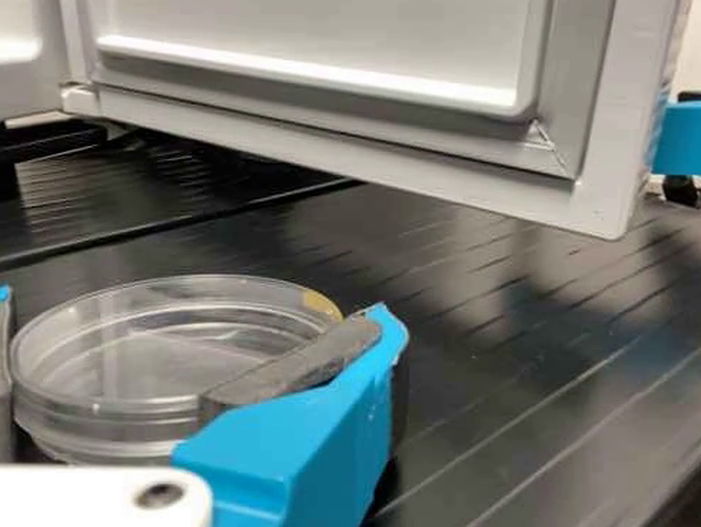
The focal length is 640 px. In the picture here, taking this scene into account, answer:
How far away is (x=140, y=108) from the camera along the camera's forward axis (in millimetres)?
362

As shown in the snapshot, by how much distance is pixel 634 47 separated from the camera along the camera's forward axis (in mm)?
199

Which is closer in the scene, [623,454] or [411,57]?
[623,454]

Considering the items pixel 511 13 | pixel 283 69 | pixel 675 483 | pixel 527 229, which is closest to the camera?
pixel 675 483

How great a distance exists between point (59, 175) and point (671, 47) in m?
0.339

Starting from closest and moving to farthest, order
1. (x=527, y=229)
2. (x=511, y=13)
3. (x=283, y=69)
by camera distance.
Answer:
(x=511, y=13) → (x=283, y=69) → (x=527, y=229)

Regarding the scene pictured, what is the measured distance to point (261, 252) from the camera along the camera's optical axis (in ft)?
1.010

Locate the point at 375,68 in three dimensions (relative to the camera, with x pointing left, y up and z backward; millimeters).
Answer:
(-10, 78, -258)

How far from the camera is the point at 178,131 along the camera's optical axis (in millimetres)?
349

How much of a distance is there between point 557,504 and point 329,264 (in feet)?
0.520

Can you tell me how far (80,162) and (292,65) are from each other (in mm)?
203

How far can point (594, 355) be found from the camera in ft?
0.757

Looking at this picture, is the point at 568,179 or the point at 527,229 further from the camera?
the point at 527,229

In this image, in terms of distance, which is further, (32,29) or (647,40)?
(32,29)

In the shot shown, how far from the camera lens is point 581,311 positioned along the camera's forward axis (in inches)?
10.25

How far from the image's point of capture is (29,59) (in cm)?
37.7

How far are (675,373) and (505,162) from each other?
95 mm

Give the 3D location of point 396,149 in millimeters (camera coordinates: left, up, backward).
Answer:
(-19, 47, -266)

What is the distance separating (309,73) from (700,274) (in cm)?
20.1

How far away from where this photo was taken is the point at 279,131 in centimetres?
30.3

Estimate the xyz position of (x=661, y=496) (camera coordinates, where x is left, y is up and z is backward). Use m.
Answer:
(-0.083, -0.062, -0.170)

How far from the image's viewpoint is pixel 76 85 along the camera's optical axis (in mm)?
405

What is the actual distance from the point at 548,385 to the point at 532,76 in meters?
0.105
